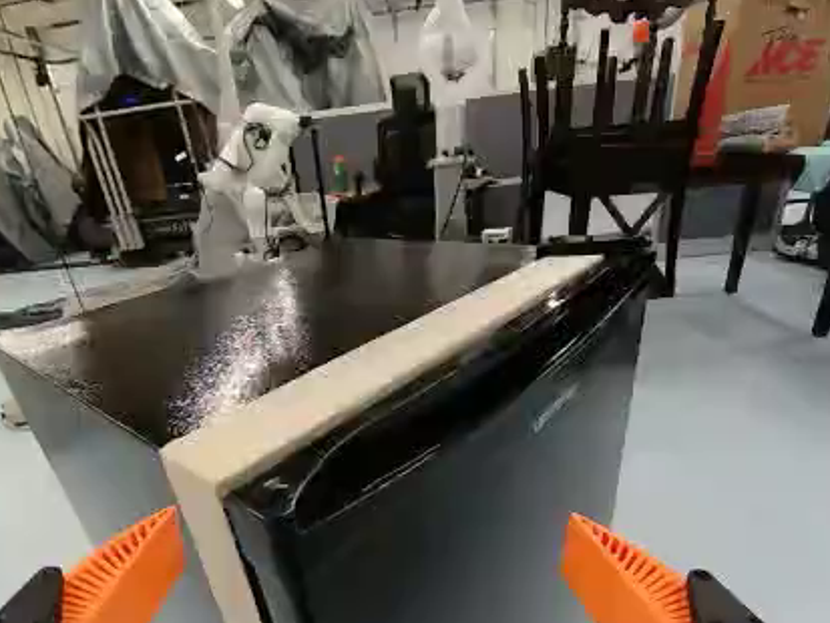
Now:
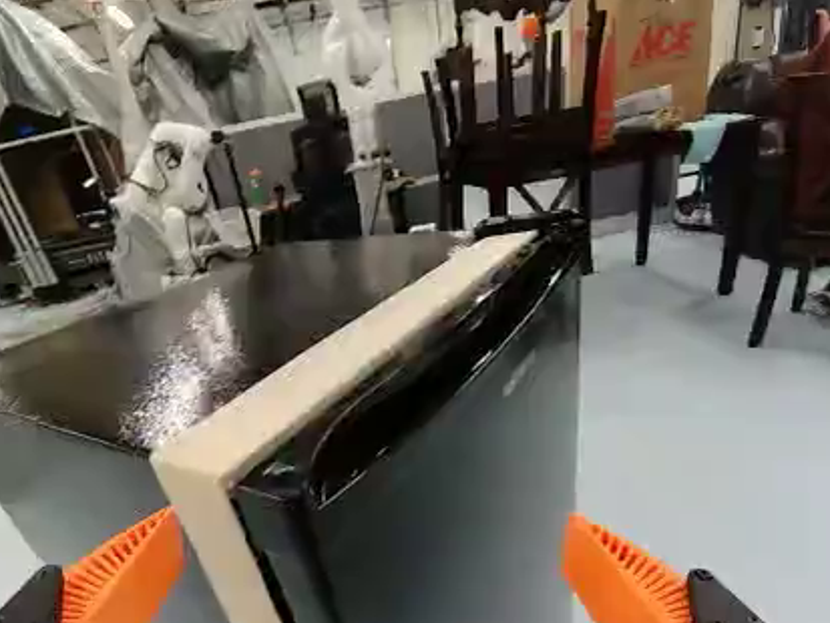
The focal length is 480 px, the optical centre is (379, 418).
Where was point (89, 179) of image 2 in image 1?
[182, 153]
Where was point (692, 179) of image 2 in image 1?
[800, 207]
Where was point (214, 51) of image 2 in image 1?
[314, 35]
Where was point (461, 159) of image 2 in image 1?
[546, 164]
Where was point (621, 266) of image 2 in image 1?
[708, 291]
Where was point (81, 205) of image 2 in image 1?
[173, 176]
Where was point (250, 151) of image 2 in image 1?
[336, 138]
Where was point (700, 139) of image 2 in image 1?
[813, 166]
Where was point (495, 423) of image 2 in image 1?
[520, 457]
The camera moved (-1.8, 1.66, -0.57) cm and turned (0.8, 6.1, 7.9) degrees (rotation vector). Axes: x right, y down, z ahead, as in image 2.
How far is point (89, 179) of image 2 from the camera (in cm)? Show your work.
Match in image 1: (182, 153)
Lens distortion: small
Without the rotation = (182, 153) rotated by (-0.8, -6.1, -7.9) degrees = (85, 182)
Shift in x = 85 - 89 = -4 px, too small to triangulate
Estimated depth ≈ 482.1 cm
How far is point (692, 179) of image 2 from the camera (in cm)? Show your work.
Match in image 1: (800, 207)
Lens distortion: too large to triangulate
Estimated depth ≈ 416.6 cm
